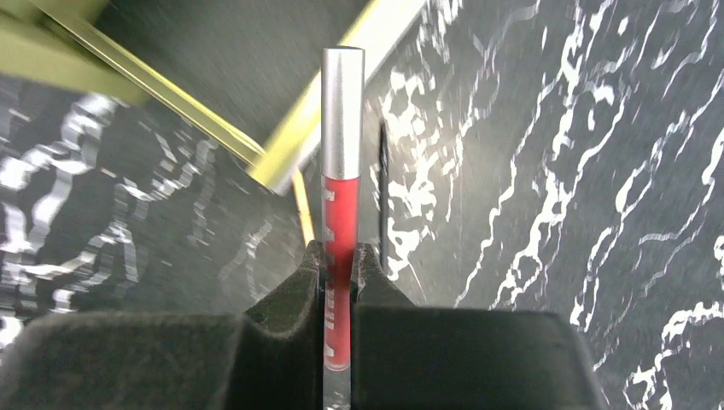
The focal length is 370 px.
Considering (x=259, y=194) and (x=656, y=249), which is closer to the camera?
(x=259, y=194)

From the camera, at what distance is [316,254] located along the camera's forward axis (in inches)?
4.98

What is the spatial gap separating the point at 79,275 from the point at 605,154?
38.7 centimetres

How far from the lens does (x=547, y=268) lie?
11.22 inches

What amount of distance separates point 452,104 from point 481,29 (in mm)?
54

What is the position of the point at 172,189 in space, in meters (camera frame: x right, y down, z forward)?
(-0.128, -0.013, 0.248)

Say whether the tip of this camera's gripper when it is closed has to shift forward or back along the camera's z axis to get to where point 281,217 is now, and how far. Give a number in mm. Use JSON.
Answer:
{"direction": "forward", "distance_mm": 109}

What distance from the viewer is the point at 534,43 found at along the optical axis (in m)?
0.256

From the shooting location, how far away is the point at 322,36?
0.242m

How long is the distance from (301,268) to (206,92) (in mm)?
179

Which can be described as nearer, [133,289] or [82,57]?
[82,57]

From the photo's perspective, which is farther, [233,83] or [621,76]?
[621,76]

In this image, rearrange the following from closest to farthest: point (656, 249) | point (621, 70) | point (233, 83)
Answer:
point (233, 83), point (621, 70), point (656, 249)

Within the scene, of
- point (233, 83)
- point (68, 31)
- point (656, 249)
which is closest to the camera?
point (68, 31)

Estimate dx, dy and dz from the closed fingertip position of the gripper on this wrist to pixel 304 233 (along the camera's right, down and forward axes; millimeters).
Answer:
(-33, 0, 109)

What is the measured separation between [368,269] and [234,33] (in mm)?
200

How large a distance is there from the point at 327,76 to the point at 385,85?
0.158 metres

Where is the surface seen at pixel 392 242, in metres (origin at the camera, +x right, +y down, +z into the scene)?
(0.022, 0.024, 0.269)

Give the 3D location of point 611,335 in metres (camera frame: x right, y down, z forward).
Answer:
(0.204, 0.104, 0.301)

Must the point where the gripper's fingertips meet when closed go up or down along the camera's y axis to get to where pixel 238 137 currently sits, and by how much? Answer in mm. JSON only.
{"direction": "up", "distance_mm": 63}

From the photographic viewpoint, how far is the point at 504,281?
0.283m

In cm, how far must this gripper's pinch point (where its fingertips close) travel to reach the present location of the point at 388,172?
12.2

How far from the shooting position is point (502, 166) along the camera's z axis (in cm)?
26.8

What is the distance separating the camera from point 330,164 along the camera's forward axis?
0.383ft

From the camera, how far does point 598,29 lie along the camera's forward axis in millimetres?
259

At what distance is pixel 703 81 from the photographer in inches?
10.75

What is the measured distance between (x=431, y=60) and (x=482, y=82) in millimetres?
40
